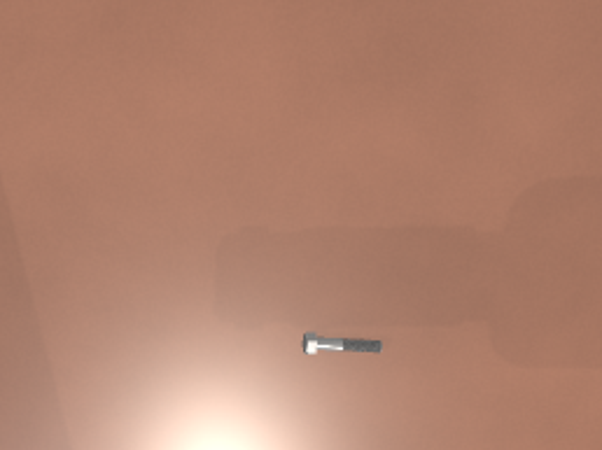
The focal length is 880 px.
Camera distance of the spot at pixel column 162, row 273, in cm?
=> 19 centimeters
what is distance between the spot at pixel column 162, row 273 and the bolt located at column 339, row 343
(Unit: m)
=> 0.04 meters
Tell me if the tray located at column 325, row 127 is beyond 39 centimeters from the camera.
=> No
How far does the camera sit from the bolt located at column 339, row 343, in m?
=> 0.20 meters
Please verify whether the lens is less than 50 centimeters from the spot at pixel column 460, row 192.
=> Yes
